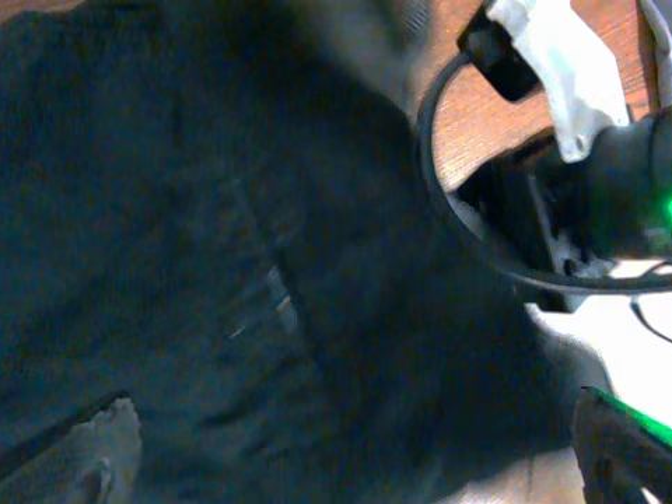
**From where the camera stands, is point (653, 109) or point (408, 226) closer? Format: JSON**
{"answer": "point (408, 226)"}

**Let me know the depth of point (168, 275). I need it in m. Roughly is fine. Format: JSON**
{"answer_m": 0.24}

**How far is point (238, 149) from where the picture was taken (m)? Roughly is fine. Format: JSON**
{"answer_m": 0.25}

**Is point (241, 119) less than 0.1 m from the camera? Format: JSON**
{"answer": false}

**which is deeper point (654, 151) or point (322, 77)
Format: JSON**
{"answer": "point (322, 77)"}

